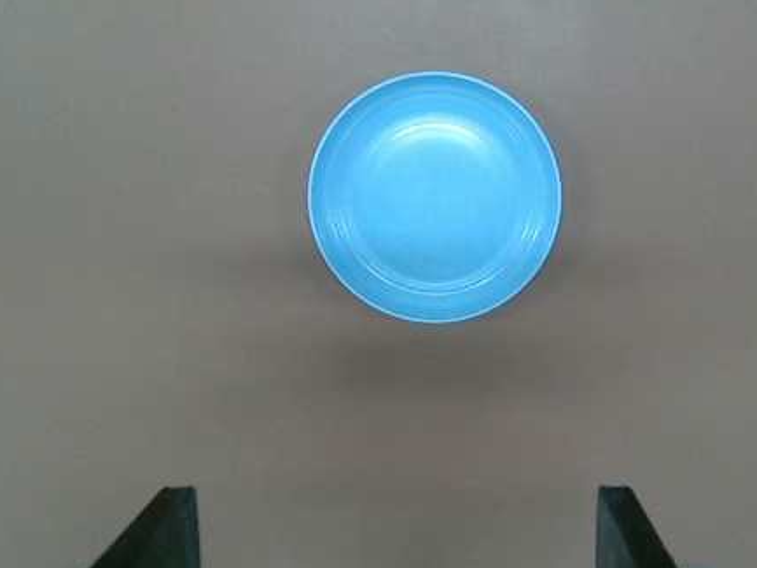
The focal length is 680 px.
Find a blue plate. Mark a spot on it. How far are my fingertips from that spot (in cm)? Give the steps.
Where the fingertips would meet: at (400, 501), depth ~ 16.4 cm
Blue plate: at (434, 180), depth ~ 54.3 cm
Forward = object depth - fingertip depth = 54.3 - 16.4 = 37.9 cm
Right of the fingertips ~ 0.4 cm
Down from the fingertips ~ -11.4 cm
Distance = sqrt(forward**2 + right**2 + down**2) = sqrt(37.9**2 + 0.4**2 + (-11.4)**2) = 39.6 cm
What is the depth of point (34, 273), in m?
0.567
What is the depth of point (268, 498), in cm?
60.3
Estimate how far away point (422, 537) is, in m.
0.609
